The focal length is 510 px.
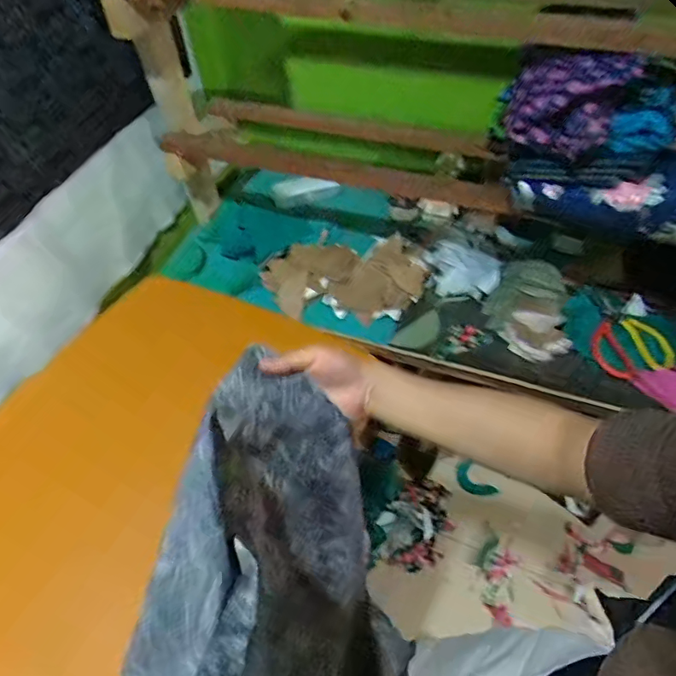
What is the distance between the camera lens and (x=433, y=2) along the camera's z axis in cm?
71.5

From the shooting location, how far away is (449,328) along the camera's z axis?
89.6 cm

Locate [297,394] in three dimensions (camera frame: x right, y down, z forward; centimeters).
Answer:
(-3.8, 5.3, 47.6)

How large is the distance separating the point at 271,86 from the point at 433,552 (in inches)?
45.88

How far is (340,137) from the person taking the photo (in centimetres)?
100.5

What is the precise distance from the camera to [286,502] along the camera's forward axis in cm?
53.5

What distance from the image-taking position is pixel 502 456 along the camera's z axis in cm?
45.0

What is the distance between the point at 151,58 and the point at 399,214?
544 millimetres

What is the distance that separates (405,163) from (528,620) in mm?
1057

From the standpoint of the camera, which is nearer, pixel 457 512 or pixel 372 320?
pixel 372 320

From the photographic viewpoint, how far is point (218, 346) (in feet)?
2.918

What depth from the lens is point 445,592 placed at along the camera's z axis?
3.898ft

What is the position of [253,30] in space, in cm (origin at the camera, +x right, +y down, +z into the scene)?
(-17.2, -63.1, 104.7)

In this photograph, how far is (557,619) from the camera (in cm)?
114.5

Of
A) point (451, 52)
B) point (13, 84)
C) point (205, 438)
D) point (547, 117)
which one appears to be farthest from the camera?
point (451, 52)

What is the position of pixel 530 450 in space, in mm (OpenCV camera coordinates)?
(165, 96, 437)

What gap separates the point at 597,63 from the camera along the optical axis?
57.0 centimetres

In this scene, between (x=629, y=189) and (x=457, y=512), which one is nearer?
(x=629, y=189)

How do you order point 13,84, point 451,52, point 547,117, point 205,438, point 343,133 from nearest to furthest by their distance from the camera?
1. point 205,438
2. point 547,117
3. point 13,84
4. point 451,52
5. point 343,133

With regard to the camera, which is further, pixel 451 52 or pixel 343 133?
pixel 343 133

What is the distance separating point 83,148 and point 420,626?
1.182m

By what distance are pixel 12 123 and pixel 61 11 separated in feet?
0.637

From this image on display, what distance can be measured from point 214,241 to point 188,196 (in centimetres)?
11.0
